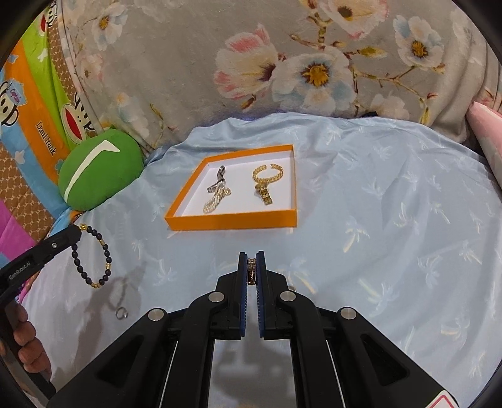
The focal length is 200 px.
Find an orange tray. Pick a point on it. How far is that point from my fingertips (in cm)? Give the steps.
Where the fingertips would meet: at (253, 264), depth ≈ 12.9 cm
Orange tray: at (231, 222), depth ≈ 27.3 cm
Ahead = object depth - fingertip depth = 27.3 - 12.9 = 14.4 cm
Right of the fingertips ≈ -3.1 cm
Down from the fingertips ≈ -2.1 cm
Straight-line distance = √(ahead² + right² + down²) = √(14.4² + (-3.1)² + (-2.1)²) = 14.9 cm
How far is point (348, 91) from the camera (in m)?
0.39
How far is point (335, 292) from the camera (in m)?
0.18
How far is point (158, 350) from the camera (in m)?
0.05
